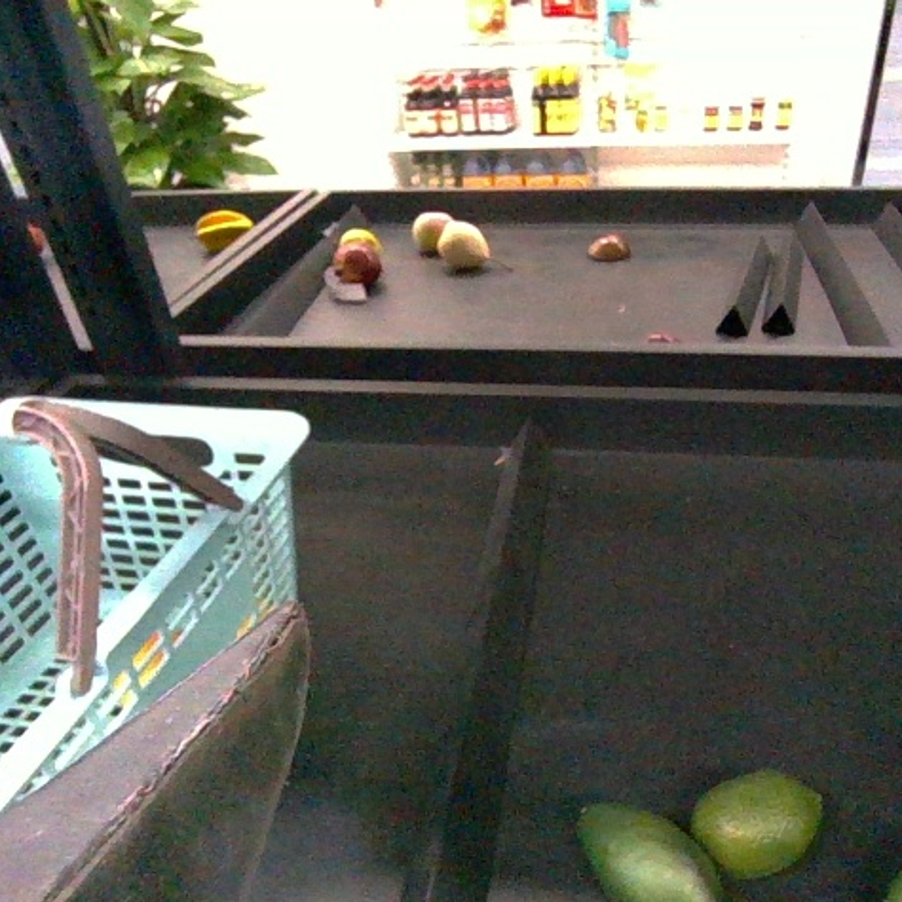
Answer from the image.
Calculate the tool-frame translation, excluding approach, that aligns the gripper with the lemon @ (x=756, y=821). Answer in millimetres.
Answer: right 110mm and down 338mm
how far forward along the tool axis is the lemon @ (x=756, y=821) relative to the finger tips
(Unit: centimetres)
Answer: 20.6cm
